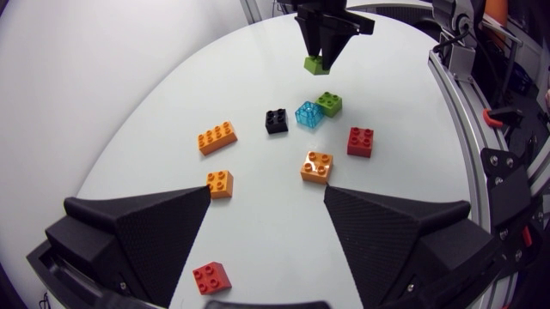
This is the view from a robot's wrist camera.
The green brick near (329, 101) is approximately 3.4 cm in width.
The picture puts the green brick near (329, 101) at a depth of 27.8 cm.
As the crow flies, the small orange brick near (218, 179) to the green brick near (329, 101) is 19.4 cm.
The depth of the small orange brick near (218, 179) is 24.7 cm.
